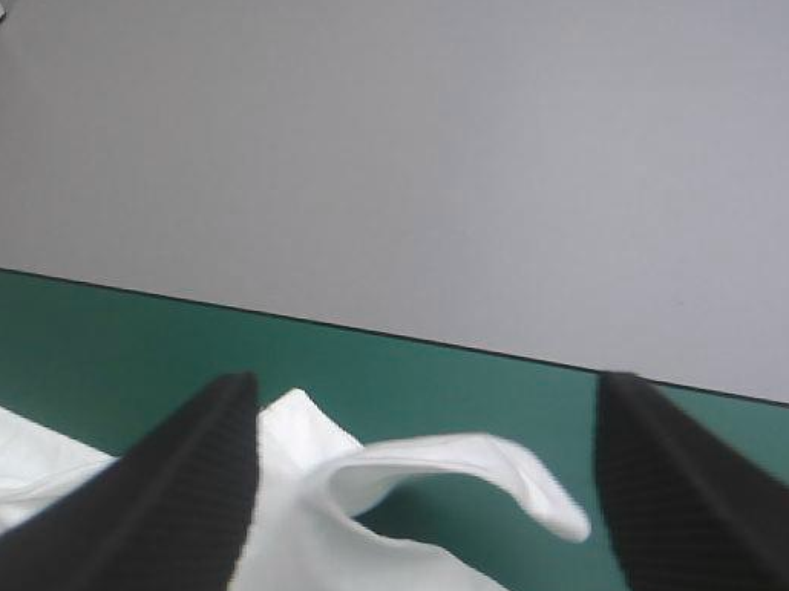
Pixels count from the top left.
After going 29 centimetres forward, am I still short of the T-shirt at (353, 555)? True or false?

False

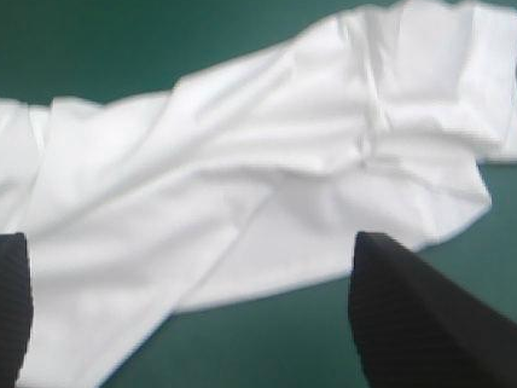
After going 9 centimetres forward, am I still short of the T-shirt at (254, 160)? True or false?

True

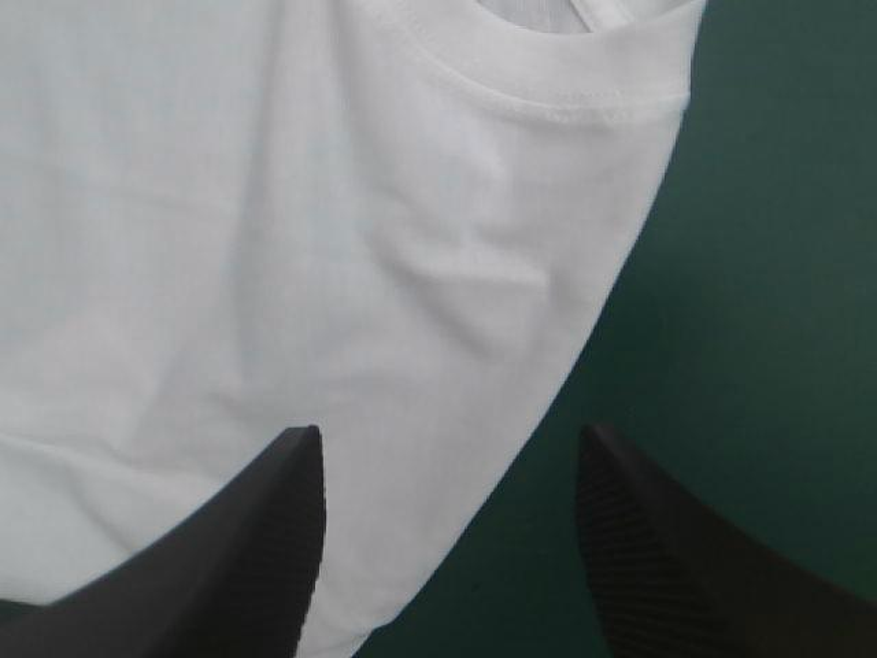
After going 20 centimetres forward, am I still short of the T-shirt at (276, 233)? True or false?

False

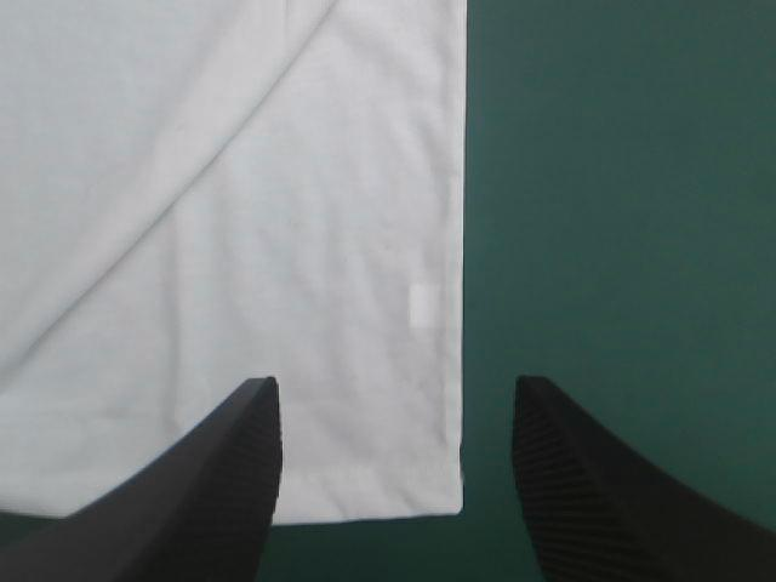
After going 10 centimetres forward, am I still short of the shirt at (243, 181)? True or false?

True

